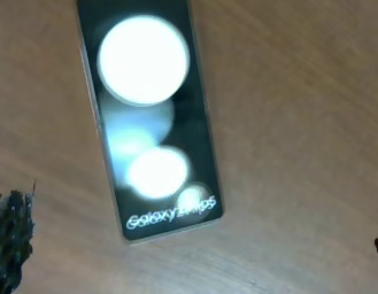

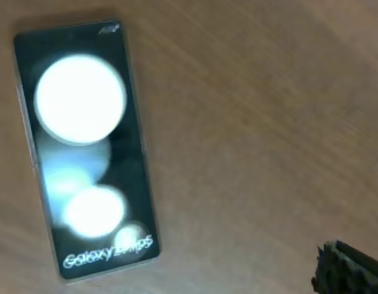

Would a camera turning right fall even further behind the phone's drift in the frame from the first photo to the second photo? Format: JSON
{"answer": "yes"}
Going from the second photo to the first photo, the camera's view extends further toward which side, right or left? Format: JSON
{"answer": "left"}
